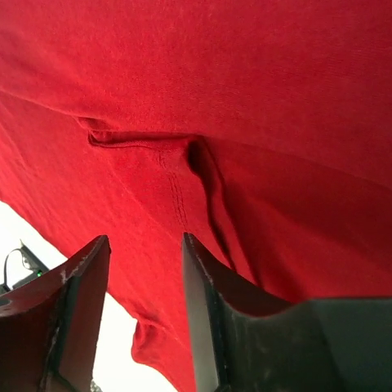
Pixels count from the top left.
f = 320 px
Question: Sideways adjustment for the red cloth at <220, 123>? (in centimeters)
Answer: 3.4 cm to the right

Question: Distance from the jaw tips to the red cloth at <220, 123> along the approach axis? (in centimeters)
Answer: approximately 3.9 cm

